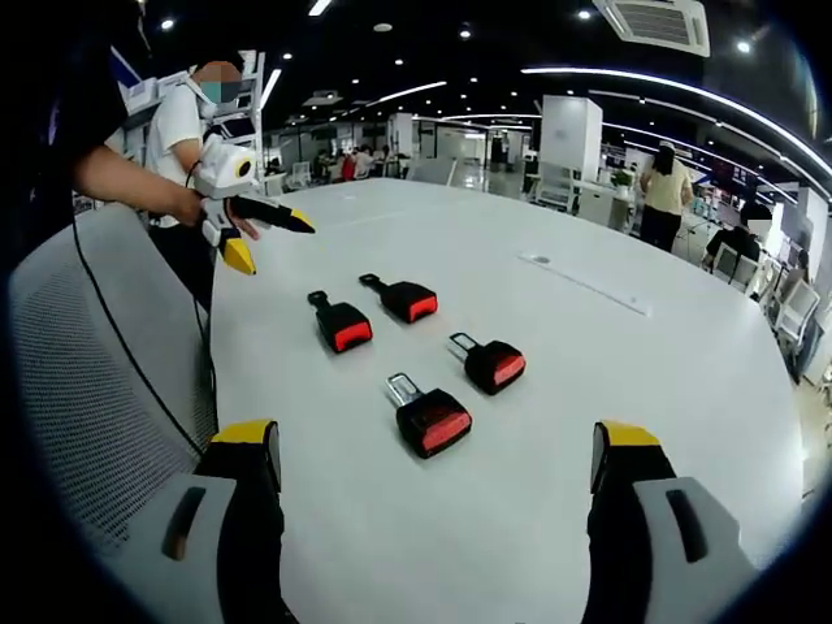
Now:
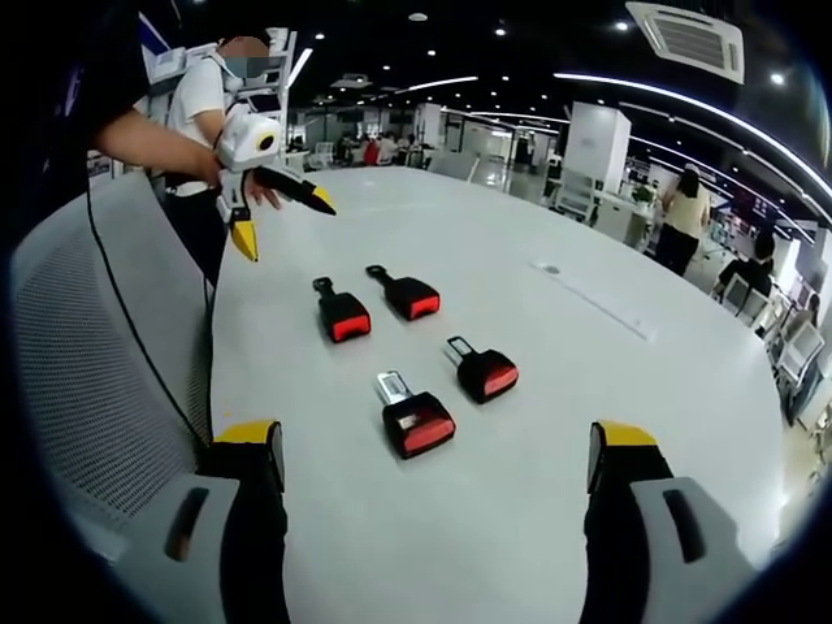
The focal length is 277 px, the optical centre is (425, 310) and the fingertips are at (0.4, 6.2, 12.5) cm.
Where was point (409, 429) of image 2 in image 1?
[425, 428]
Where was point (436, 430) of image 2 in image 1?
[452, 426]
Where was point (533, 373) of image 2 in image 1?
[539, 360]
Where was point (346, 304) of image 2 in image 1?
[344, 314]
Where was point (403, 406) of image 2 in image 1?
[416, 406]
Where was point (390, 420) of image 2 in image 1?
[405, 421]
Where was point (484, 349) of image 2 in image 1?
[487, 341]
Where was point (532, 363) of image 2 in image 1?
[535, 350]
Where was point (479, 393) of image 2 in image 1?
[489, 384]
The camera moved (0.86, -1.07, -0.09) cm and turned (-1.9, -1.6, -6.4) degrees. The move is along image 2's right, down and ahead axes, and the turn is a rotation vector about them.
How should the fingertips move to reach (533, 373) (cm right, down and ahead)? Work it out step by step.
Match in image 1: (539, 360)
Lens distortion: small
Without the rotation = (539, 360) rotated by (1.9, 1.6, 6.4) degrees = (542, 364)
Parallax in x = 542 - 533 = 9 px, too small to triangulate
Estimated depth ≈ 30.2 cm
Right of the camera ≈ 12.8 cm
Down from the camera ≈ 7.5 cm
Offset = (right, down, depth) - fingertips = (12.8, 7.5, 30.2) - (0.4, 6.2, 12.5) = (12.4, 1.3, 17.7) cm
Between the fingers? no
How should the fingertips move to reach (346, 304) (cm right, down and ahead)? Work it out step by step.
Match in image 1: (344, 314)
Lens distortion: small
Without the rotation = (344, 314) rotated by (1.9, 1.6, 6.4) degrees = (353, 296)
Parallax in y = 296 - 304 = -8 px, too small to triangulate
Estimated depth ≈ 33.1 cm
Right of the camera ≈ -9.7 cm
Down from the camera ≈ -0.7 cm
Offset = (right, down, depth) - fingertips = (-9.7, -0.7, 33.1) - (0.4, 6.2, 12.5) = (-10.1, -6.9, 20.6) cm
Between the fingers? no
